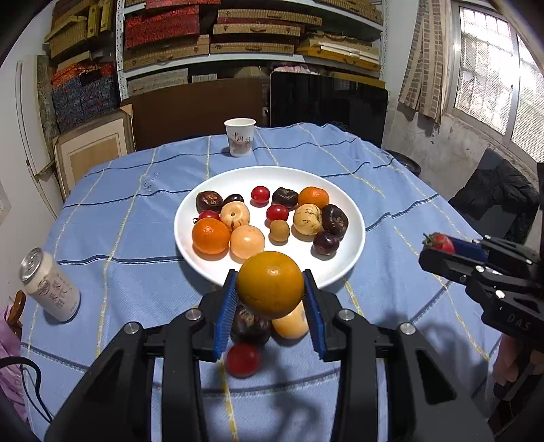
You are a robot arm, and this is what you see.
Q: If a marble started at the blue checked cloth at (136, 221) and rolled straight toward the left edge of the photo, would it cross the photo's centre line?
A: no
Q: With depth measured from the camera, does `depth(the pale fruit at (292, 325)) > depth(the yellow-orange fruit at (270, 284))` hold?
A: yes
Q: If you convert top-origin pixel y to y-up coordinates using y' = height - y, which has the larger y', the yellow-orange fruit at (270, 284) or the paper cup?
A: the paper cup
Q: Which of the red tomato at (242, 359) or the paper cup would a ball rolled straight from the camera at constant speed hit first, if aimed at each in turn?
A: the red tomato
Q: Which would more easily pass through a narrow gap, the yellow-orange fruit at (270, 284) or the paper cup?
A: the yellow-orange fruit
Q: In pixel coordinates with the origin at the top-left and y increasing downward, which has the smaller y value: the dark fruit at (250, 325) or the paper cup?
A: the paper cup
